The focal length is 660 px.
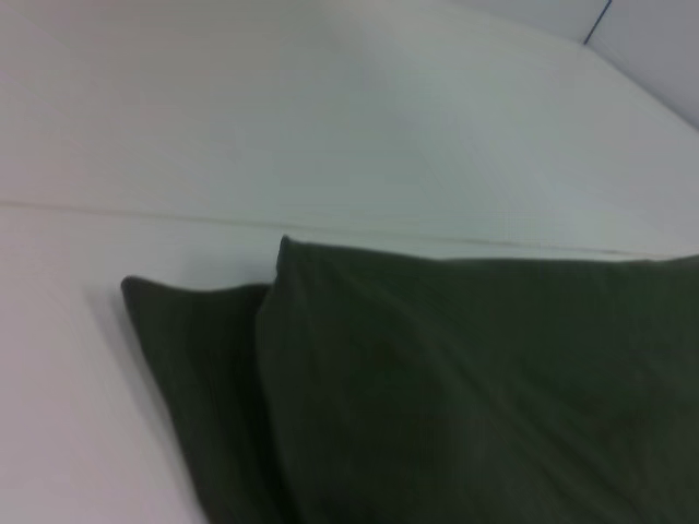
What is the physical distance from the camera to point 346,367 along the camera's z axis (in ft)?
1.01

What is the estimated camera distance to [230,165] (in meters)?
0.41

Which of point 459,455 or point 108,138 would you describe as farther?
point 108,138

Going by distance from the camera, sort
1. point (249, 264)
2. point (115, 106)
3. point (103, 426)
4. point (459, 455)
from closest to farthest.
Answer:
point (103, 426), point (459, 455), point (249, 264), point (115, 106)

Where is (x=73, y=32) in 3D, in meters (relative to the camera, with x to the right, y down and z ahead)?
(-0.189, -0.165, 0.473)

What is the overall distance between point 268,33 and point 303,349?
405mm

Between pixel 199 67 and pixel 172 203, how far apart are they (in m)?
0.19

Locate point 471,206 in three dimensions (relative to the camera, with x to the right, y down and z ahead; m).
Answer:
(0.096, -0.045, 0.496)

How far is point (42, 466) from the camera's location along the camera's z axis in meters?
0.23

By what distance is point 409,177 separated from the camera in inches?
19.50

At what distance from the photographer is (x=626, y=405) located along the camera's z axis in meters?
0.37

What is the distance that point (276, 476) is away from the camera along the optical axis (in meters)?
0.25

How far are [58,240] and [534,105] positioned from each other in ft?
1.97

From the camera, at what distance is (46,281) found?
288 mm

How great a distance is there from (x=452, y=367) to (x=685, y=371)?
0.18 m

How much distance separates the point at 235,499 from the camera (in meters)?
0.24

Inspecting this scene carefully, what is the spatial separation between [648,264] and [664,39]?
662 mm

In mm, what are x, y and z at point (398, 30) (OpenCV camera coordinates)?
(66, -281, 791)

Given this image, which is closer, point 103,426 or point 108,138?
point 103,426

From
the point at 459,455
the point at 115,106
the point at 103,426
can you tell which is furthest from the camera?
the point at 115,106

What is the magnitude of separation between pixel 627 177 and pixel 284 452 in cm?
55.8

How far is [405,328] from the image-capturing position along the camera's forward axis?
349 millimetres

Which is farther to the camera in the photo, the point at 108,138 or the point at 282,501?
the point at 108,138
